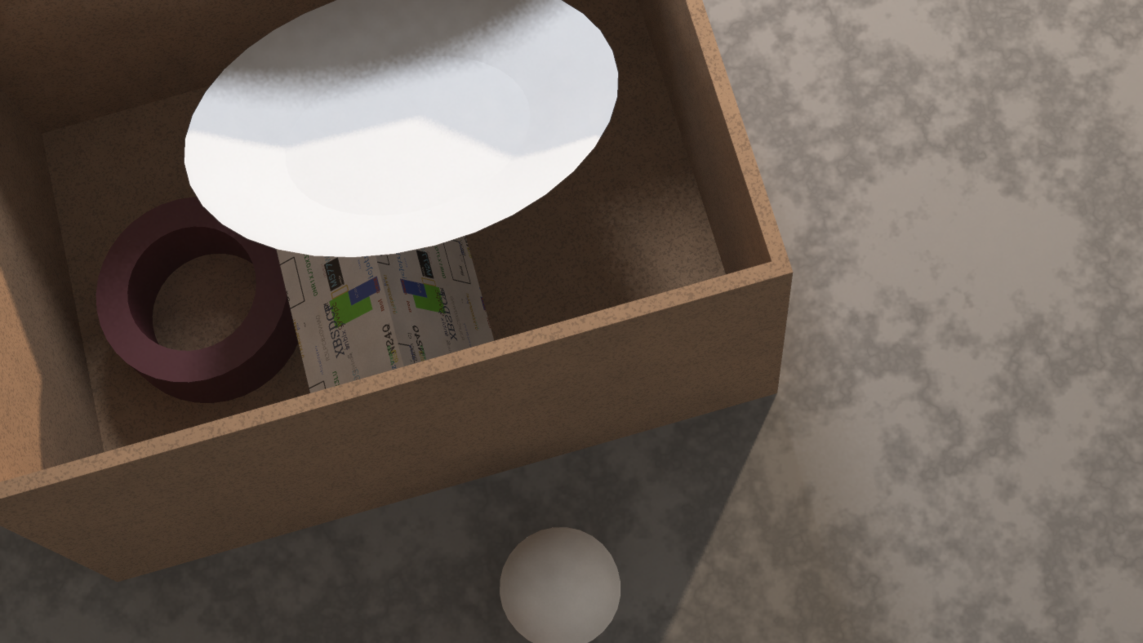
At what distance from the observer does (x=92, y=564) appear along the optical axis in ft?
3.211

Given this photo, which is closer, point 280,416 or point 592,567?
point 280,416

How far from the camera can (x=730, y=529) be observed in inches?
39.89

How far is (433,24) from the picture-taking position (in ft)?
3.280

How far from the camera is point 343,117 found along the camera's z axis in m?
0.963

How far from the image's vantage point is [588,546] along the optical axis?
3.155 ft

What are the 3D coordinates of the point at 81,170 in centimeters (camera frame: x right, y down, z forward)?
(-30.7, -9.5, 110.9)

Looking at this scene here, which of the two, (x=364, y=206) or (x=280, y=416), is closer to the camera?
(x=280, y=416)

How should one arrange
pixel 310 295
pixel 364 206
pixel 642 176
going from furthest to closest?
pixel 642 176 > pixel 310 295 > pixel 364 206

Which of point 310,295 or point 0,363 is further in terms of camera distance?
point 310,295

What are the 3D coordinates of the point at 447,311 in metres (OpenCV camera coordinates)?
(-0.069, -0.006, 0.993)

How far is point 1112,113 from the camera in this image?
107.0 cm

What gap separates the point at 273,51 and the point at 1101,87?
0.496 metres

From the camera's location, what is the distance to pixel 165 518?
0.931 meters

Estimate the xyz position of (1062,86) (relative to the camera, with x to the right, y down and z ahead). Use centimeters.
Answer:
(29.9, -14.3, 107.7)

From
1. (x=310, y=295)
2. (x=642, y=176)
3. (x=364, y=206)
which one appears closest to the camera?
(x=364, y=206)

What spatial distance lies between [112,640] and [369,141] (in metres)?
0.331

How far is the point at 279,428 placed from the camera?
32.99 inches

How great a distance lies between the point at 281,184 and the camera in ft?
3.037

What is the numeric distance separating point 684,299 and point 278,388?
0.328 m

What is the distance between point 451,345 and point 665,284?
148mm

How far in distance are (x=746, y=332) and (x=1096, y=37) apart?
34.8 cm

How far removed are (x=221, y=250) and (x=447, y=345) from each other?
0.605 ft
